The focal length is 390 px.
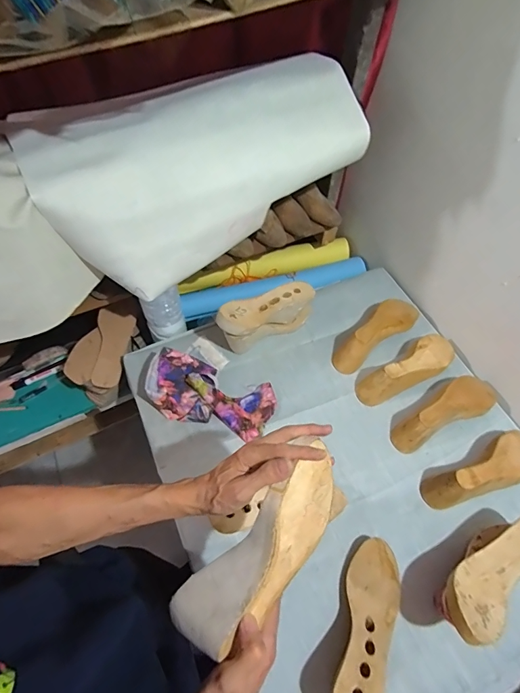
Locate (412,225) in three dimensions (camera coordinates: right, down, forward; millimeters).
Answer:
(368, -291, 940)

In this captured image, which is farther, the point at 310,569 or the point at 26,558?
the point at 310,569

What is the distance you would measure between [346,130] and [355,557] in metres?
0.764

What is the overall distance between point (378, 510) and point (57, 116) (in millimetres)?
937

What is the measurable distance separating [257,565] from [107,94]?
86.8 centimetres

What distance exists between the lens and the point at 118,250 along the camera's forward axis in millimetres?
675

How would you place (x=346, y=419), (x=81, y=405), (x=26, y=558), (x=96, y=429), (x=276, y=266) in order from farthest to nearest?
(x=96, y=429) > (x=276, y=266) > (x=81, y=405) > (x=346, y=419) > (x=26, y=558)

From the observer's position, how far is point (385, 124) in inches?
36.27

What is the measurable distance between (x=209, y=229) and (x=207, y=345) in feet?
0.860

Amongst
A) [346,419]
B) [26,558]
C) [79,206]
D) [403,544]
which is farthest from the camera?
[346,419]

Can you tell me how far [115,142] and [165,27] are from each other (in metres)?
0.189

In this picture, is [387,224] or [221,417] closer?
[221,417]

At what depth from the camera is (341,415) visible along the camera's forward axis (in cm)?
80.9

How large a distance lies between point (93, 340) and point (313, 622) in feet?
2.421

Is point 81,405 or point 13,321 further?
point 81,405

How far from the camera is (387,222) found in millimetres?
1029

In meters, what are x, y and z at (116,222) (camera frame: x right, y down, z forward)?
(-0.236, -0.205, 0.645)

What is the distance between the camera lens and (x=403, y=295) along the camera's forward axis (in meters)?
0.982

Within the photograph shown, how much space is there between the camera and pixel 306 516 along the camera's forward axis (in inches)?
16.44

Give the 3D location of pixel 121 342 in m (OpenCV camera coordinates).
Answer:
(-0.320, -0.009, 0.903)

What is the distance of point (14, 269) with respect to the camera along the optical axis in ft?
2.011

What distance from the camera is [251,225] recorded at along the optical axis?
0.780 metres

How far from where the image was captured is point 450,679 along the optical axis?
0.595 meters
